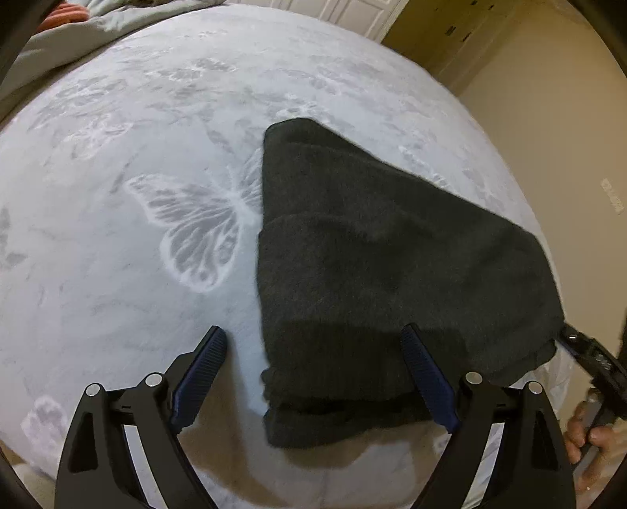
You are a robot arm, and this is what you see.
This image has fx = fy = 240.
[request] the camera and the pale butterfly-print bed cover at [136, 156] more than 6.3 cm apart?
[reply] Yes.
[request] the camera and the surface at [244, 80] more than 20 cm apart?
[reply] Yes.
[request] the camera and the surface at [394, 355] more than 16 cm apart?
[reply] No.
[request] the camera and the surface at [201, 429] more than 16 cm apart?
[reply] No.
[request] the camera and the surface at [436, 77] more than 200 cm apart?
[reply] Yes.
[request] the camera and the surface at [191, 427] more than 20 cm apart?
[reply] No.
